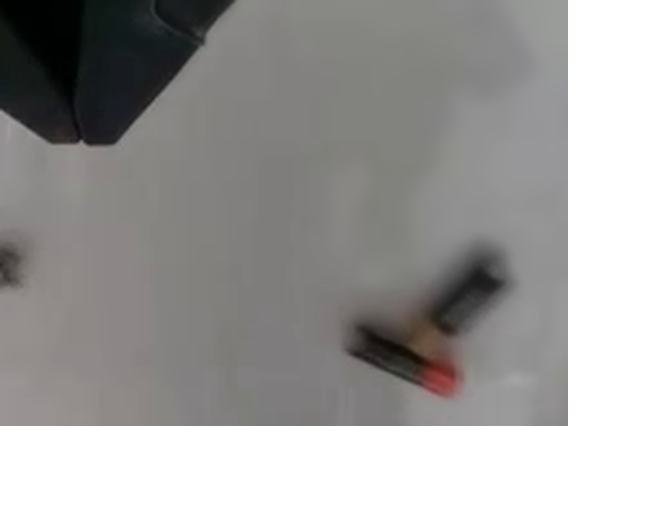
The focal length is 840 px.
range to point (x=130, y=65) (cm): 8.0
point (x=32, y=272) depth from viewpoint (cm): 34.8
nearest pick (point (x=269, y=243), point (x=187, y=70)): point (x=187, y=70)
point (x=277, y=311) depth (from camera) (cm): 35.3
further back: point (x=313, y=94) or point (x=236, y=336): point (x=236, y=336)
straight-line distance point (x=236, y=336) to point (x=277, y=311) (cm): 2.5
